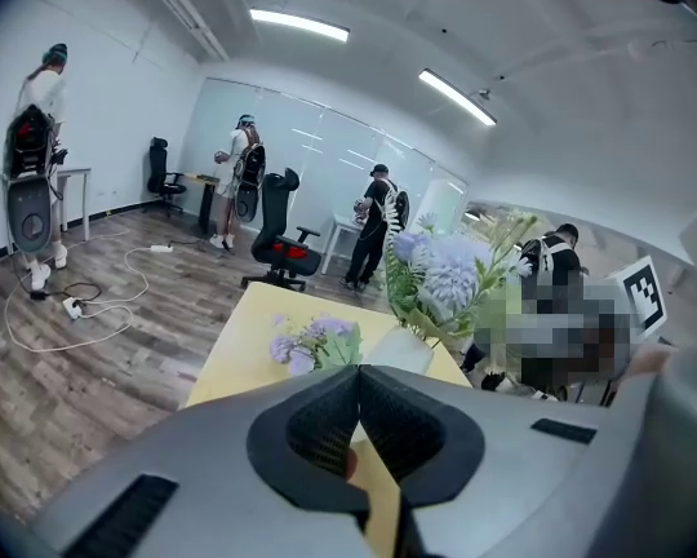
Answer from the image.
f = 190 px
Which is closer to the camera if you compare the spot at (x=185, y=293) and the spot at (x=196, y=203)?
The spot at (x=185, y=293).
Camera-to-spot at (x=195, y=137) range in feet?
About 9 ft.
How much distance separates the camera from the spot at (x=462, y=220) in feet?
About 13 ft.
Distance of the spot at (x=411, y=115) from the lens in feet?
About 10 ft.
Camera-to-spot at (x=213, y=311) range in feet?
About 5 ft.
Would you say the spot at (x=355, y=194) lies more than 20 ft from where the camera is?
No.
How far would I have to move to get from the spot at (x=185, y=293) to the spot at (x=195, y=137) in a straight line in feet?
About 11 ft.
